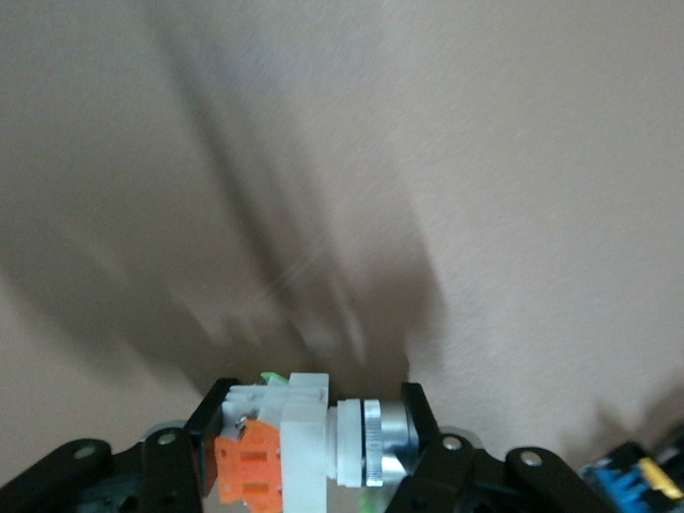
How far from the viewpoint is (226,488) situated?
0.419ft

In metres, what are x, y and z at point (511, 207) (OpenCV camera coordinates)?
(0.055, -0.018, 0.138)

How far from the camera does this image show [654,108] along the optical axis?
131 millimetres

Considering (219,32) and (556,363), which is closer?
(219,32)

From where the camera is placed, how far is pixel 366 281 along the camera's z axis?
142 mm

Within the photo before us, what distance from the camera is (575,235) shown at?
14.1 cm

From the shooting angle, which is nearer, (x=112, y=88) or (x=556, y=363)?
(x=112, y=88)

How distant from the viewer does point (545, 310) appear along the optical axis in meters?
0.147

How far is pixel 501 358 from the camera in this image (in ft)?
0.498

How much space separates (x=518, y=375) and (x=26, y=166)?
0.597 feet

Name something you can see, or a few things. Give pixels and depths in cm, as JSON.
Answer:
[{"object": "white-grey green button", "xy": [305, 444], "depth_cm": 12.4}]

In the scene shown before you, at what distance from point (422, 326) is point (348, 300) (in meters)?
0.028

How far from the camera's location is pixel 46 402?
15.0 cm

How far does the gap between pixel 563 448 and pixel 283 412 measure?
11.5 centimetres

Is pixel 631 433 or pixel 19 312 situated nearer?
pixel 19 312

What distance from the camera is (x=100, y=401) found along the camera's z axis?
0.151 metres

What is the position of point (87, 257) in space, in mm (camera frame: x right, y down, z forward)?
(-86, -1, 137)
